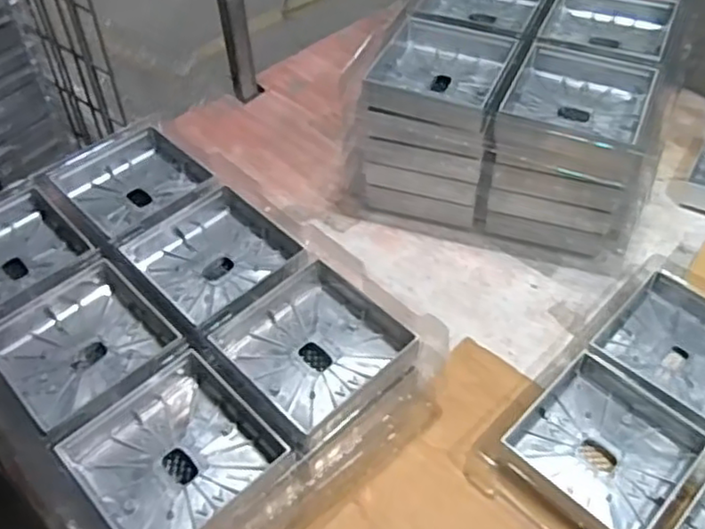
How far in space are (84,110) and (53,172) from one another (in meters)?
0.532

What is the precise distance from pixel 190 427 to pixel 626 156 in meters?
0.489

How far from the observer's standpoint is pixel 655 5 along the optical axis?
0.872 meters

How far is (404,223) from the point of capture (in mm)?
871

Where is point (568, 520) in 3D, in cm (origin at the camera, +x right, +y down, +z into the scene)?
(18.7, 22.2, 60.2)

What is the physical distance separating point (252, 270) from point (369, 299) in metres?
0.129

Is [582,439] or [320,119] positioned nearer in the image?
[582,439]

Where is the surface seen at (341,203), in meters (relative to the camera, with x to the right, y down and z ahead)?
(-0.015, -0.079, 0.900)

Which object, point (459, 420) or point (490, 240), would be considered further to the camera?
point (490, 240)

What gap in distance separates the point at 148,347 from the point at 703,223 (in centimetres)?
68.3

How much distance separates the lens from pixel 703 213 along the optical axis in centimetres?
88.6

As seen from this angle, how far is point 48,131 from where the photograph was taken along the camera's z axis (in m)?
1.279

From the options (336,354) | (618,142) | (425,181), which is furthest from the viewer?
(425,181)

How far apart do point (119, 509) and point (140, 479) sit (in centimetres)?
2.7

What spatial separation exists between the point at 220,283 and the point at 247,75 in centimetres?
45.2

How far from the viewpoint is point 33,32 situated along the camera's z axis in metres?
1.221

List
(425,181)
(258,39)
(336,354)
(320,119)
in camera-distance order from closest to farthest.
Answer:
1. (336,354)
2. (425,181)
3. (320,119)
4. (258,39)

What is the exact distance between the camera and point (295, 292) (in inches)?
26.78

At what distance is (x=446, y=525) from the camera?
1.989 feet

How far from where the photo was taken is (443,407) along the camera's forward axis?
68.7 centimetres

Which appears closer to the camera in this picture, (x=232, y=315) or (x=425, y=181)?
(x=232, y=315)

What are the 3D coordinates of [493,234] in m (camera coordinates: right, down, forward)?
(0.171, -0.036, 0.841)

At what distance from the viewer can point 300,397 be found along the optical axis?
607 mm
